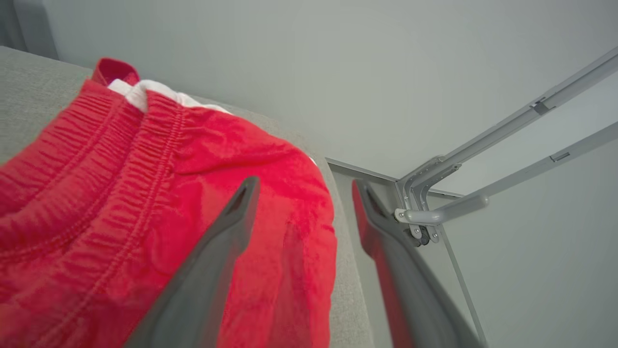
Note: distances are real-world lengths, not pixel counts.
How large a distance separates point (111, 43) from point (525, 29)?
79.0 centimetres

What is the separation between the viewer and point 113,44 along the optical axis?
396 mm

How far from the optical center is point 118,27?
376 millimetres

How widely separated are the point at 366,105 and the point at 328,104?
0.324 ft

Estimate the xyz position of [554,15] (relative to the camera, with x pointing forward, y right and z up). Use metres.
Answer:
(0.428, 0.478, 0.299)

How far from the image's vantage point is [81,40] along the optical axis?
15.07 inches

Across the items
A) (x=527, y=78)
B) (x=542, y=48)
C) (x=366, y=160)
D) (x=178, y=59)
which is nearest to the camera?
(x=178, y=59)

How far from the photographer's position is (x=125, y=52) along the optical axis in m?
0.410

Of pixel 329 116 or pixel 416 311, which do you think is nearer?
pixel 416 311

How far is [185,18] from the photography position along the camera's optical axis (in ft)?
1.248

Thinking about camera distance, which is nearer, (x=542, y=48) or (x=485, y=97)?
(x=542, y=48)

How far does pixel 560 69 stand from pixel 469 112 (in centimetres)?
20.1

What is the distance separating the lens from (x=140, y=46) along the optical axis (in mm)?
407

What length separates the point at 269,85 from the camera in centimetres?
50.9

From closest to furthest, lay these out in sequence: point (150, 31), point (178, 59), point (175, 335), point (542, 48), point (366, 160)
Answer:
point (175, 335) < point (150, 31) < point (178, 59) < point (542, 48) < point (366, 160)

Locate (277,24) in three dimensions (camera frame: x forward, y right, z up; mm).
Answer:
(409, -52, 254)

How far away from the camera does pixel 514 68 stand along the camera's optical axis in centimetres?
53.2

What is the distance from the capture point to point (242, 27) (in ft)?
1.331

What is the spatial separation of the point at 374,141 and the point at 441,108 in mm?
192

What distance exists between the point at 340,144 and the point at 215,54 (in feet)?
1.314

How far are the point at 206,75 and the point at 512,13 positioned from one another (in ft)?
1.991

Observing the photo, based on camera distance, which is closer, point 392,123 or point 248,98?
point 248,98

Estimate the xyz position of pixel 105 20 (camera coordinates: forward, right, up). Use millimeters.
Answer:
(363, -324, 241)
